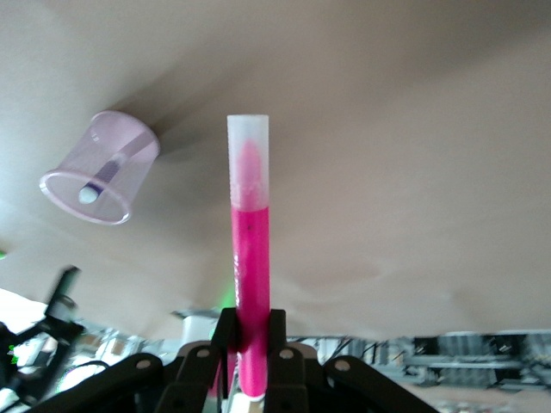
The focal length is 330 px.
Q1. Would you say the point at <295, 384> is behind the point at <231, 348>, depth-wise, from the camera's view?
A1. No.

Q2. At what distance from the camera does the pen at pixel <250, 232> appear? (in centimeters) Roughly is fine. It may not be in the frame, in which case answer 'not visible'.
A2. 13 cm.

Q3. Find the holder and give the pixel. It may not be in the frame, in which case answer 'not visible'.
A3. <97, 168>

